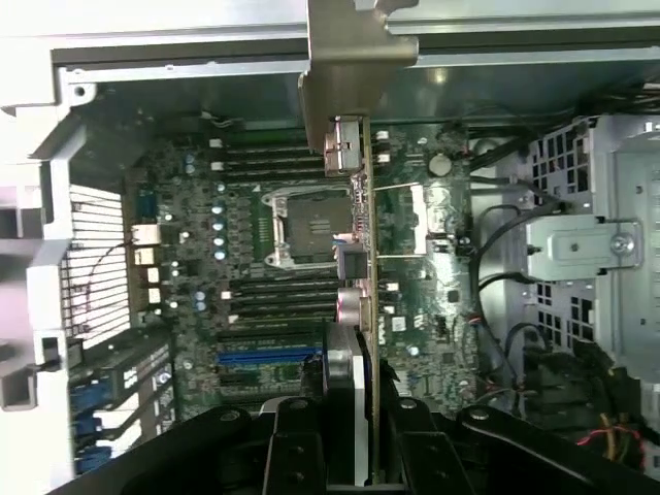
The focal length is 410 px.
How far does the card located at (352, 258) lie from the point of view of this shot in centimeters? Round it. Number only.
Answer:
13
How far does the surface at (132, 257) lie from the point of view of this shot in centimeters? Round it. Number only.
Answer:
34
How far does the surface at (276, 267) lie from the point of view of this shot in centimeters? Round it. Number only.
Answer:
37
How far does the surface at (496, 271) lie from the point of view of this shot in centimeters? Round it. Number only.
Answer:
39
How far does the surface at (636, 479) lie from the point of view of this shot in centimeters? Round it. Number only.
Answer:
8
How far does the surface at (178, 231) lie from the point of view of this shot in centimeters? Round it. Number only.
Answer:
37
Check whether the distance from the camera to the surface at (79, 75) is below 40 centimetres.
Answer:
yes
